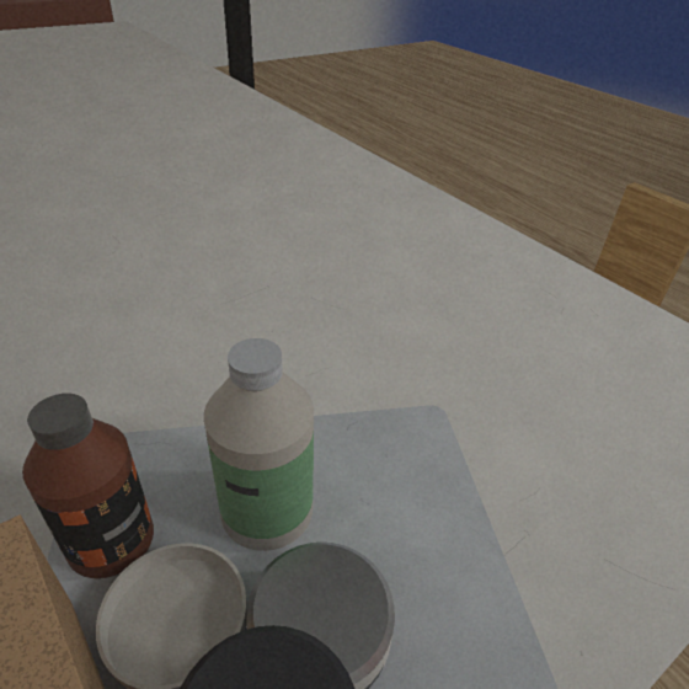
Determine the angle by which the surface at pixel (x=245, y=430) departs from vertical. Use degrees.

35

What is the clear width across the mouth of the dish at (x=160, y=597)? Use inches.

3.2

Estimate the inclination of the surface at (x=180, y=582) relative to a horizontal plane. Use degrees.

0

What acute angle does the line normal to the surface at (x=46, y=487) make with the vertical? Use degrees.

58

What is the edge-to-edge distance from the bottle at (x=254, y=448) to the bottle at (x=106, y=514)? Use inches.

1.8

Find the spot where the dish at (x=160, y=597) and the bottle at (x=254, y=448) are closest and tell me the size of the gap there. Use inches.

0.7

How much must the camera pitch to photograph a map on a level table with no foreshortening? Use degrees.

50

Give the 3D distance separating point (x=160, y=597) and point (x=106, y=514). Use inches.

2.6

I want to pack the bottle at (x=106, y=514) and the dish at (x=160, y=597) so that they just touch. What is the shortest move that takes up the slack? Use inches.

0.4

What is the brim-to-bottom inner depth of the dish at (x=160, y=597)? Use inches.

0.6

